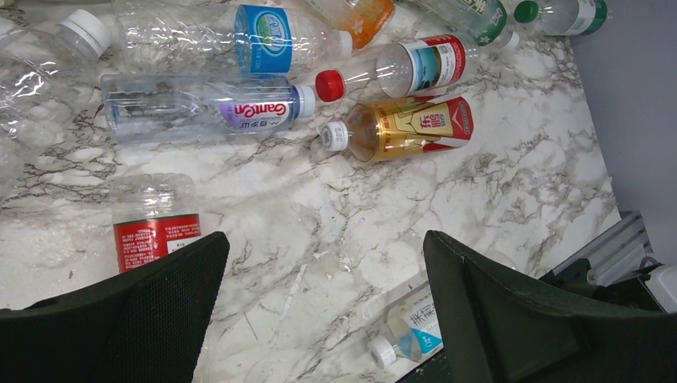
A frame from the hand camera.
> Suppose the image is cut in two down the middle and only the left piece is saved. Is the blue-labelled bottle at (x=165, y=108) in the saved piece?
Yes
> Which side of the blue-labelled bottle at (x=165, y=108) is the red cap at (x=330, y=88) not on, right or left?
Left
